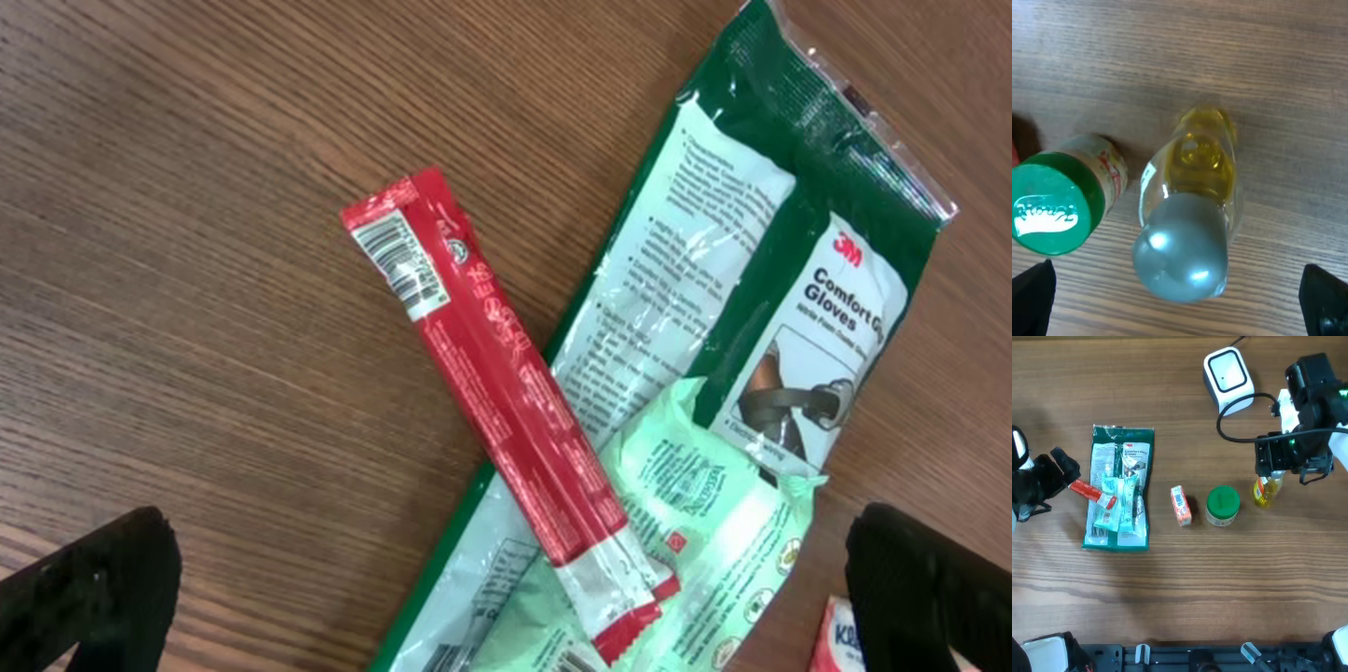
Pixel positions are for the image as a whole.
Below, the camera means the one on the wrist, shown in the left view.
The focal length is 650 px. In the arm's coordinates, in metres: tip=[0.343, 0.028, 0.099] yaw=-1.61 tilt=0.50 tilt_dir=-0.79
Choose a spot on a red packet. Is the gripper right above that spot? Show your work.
Red packet: at (500, 416)
Where the gripper would land: (384, 388)
Gap right in the picture ~ 0.029 m
Gap up in the picture ~ -0.006 m
Picture right, in the arm's axes = (cos(yaw), sin(yaw)) = (cos(-1.61), sin(-1.61)) = (-0.039, -0.999)
Picture up, in the arm's axes = (-sin(yaw), cos(yaw)) = (0.999, -0.039)
Move = gap right * picture right + gap up * picture up = 0.029 * (-0.039, -0.999) + (-0.006) * (0.999, -0.039) = (-0.007, -0.029) m
New position = tip + move = (0.343, 0.028) + (-0.007, -0.029) = (0.336, -0.001) m
Length of the move = sqrt((-0.007)**2 + (-0.029)**2) = 0.030 m
Lined up (within 0.02 m)? 0.030 >= 0.02, so no
